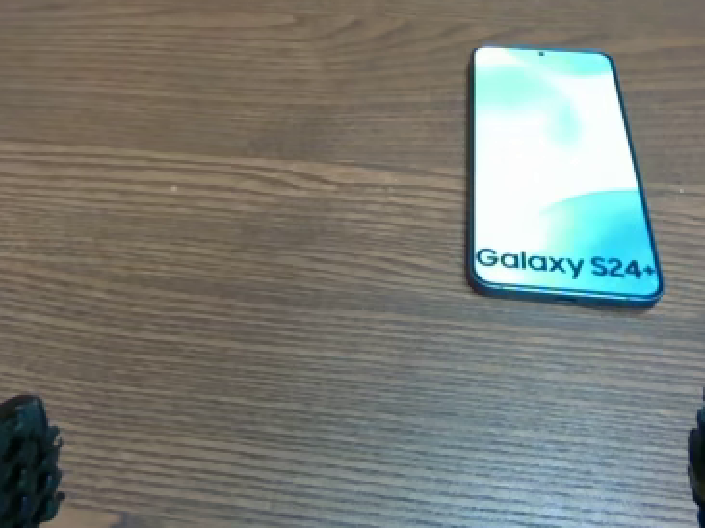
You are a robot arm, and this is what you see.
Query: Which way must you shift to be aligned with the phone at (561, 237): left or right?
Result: The lateral correction needed for the phone at (561, 237) is to the right.
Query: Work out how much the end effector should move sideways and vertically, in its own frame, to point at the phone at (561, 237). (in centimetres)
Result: The in-plane displacement from the gripper axis to the phone at (561, 237) amounts to 8.5 cm right and 5.0 cm down.
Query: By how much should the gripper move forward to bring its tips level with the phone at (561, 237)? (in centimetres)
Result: Depth-wise, along the approach, the phone at (561, 237) lies in front of the fingers by 15.5 cm.
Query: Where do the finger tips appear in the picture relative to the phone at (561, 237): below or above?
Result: In the picture, the finger tips are below the phone at (561, 237).
